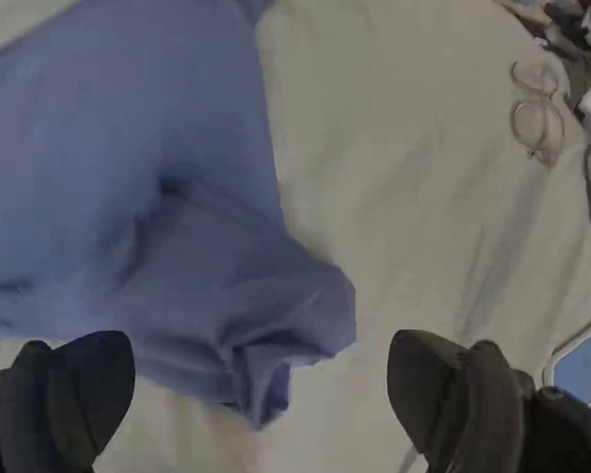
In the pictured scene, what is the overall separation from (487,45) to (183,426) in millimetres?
474

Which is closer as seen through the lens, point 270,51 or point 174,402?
point 174,402

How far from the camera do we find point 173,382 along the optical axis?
16.1cm

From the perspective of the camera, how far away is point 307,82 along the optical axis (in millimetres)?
218

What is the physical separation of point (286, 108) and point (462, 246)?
17.2cm

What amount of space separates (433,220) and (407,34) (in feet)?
0.660

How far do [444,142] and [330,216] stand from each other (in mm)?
119

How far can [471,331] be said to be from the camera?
0.179 m

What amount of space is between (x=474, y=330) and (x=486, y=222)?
0.081 m

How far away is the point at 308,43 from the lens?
0.229 m

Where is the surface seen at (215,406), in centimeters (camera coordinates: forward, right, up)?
(16.4, -4.9, -11.3)

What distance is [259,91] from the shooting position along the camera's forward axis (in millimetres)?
215

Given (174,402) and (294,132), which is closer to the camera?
(174,402)

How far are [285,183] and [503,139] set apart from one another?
0.208 meters

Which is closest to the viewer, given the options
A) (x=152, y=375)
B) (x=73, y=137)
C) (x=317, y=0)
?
(x=152, y=375)

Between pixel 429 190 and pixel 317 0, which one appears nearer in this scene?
pixel 429 190

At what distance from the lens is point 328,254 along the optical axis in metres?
0.187

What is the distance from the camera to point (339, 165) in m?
0.201

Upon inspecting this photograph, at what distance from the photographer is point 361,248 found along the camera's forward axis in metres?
0.189

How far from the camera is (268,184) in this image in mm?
199

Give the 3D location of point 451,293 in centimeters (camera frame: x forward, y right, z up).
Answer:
(18.5, 11.1, -4.2)

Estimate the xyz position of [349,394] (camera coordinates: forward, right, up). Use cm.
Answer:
(17.0, 3.8, -10.3)

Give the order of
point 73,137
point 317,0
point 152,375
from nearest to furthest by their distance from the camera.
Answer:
point 152,375
point 73,137
point 317,0
